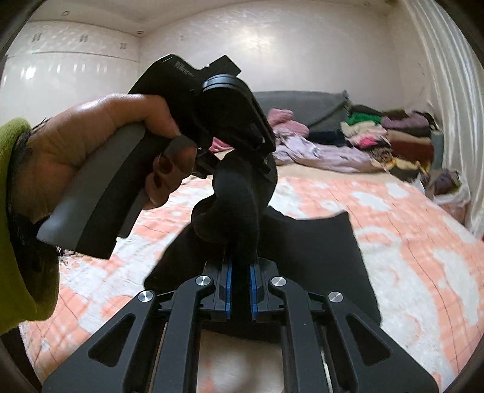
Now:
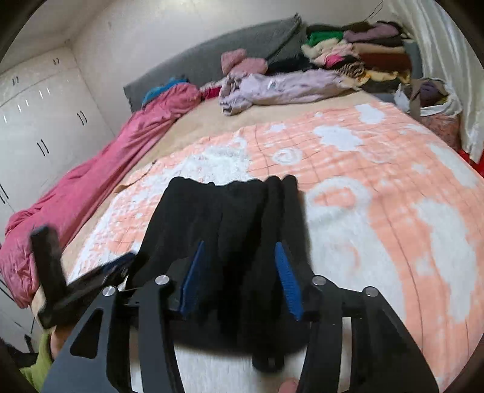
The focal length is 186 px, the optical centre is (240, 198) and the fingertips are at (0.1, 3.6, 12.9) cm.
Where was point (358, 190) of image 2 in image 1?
[391, 236]
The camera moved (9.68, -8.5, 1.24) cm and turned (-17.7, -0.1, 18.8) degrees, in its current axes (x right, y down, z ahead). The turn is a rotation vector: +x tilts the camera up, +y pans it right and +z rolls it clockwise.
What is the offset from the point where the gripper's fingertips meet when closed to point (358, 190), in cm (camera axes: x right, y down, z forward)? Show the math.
In image 1: (391, 236)
Lens distortion: large, but it has little effect on this depth
With the camera's turn undone = (391, 236) rotated by (17.7, 0.1, -18.8) degrees = (390, 127)
Disparity in y = 127 - 190 = -63 px
Pixels from centre = 127 - 198 = -71 px
Depth = (focal length * move down - pixels from centre * move ahead) / disparity = (186 * (-8.5) - (-71) * 1.24) / (-63) = (-1581 - (-88.04)) / (-63) = -1492.96 / (-63) = 23.7 cm
Right of the camera: about 17.5 cm
Down from the camera: about -1.3 cm
Offset = (right, down, depth) - fingertips = (17.5, -1.3, 23.7) - (0.1, 3.6, 12.9) = (17.4, -4.9, 10.8) cm
Between the fingers? no
